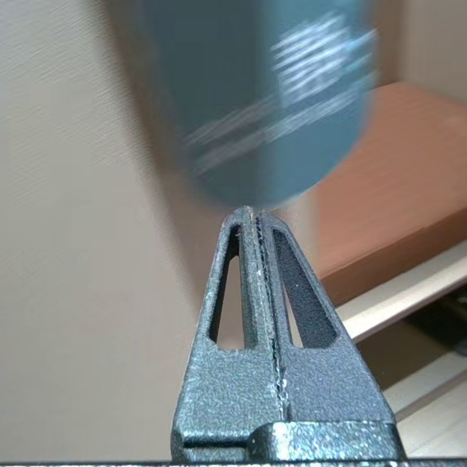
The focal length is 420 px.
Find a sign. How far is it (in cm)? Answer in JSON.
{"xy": [256, 97], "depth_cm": 15.6}
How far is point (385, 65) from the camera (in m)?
0.978
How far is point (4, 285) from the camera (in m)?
0.223
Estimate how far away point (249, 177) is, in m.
0.176
